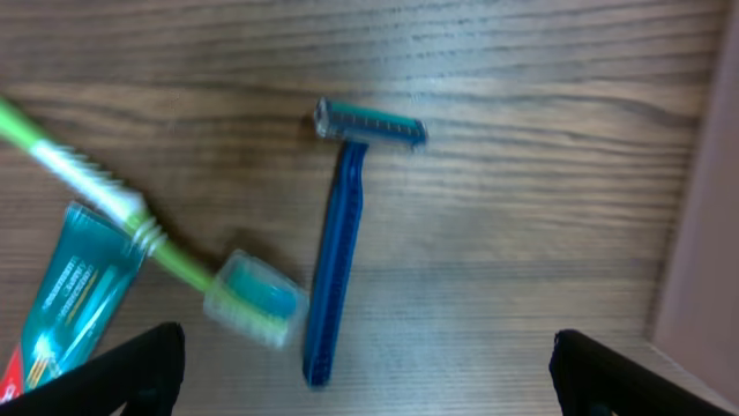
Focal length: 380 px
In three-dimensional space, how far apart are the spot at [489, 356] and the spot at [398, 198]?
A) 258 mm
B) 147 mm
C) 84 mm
C
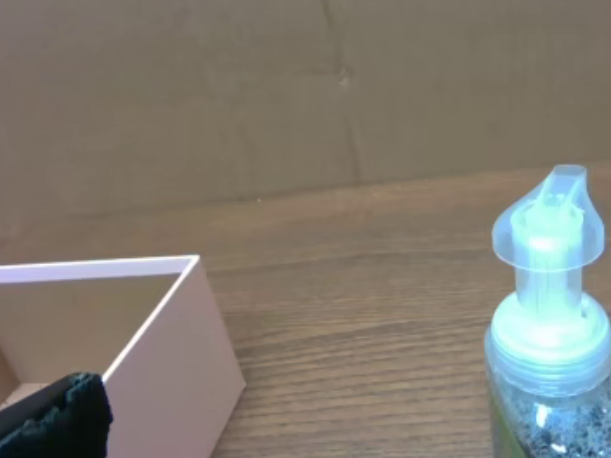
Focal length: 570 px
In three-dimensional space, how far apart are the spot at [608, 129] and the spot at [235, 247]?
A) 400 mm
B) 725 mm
A
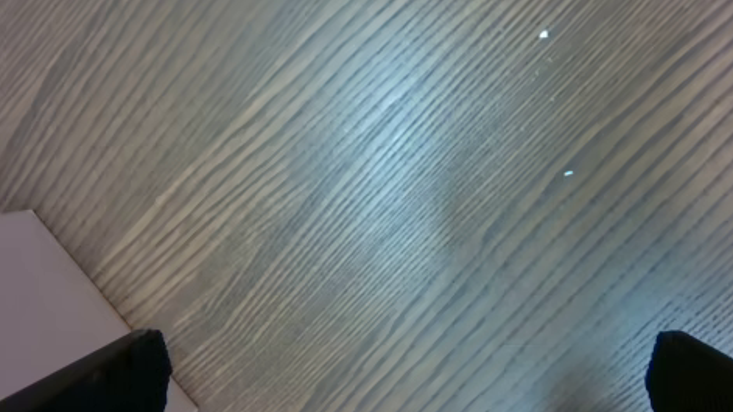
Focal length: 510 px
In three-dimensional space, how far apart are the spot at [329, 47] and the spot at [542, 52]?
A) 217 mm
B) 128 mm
B
